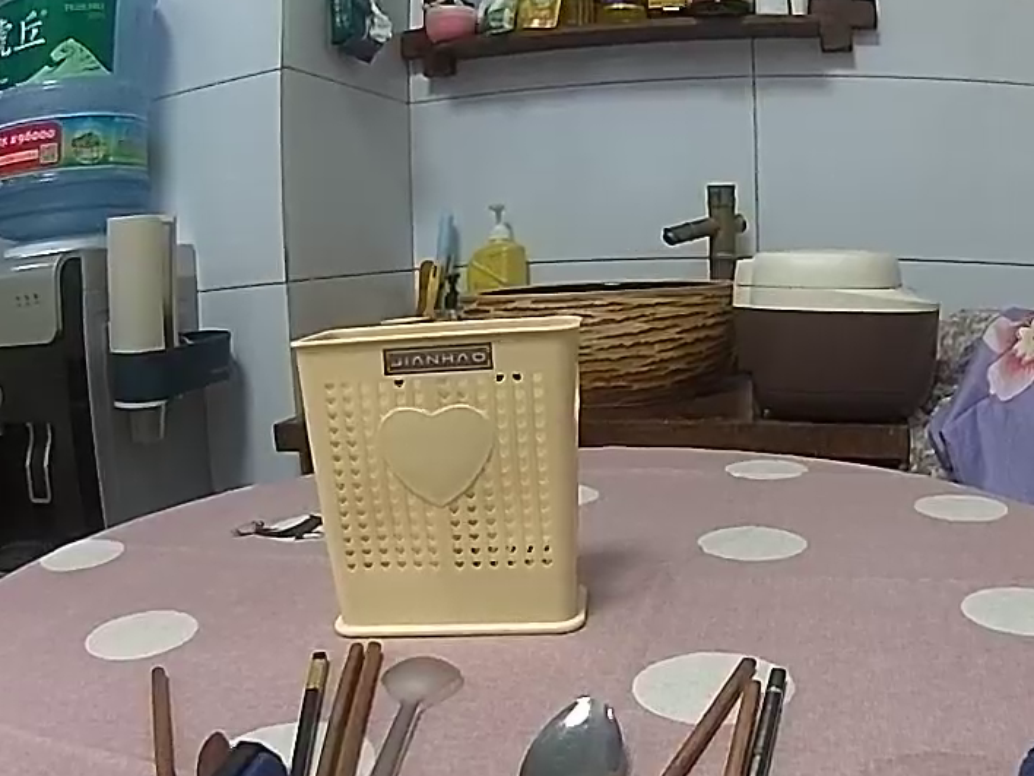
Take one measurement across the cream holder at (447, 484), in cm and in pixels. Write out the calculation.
True size ≈ 13.2 cm
Edges: (316, 481), (576, 474)
Size in pixels = √((576 − 316)² + (481 − 474)²) = 260 px
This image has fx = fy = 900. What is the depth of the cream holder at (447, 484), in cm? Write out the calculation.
Depth = focal length × true size ÷ size in pixels = 900 × 13.2 ÷ 260 = 45.7 cm
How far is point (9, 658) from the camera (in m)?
0.407
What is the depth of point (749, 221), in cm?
139.1
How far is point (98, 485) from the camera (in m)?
0.970
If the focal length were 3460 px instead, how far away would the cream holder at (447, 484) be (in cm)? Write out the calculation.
Depth = focal length × true size ÷ size in pixels = 3460 × 13.2 ÷ 260 = 175.7 cm
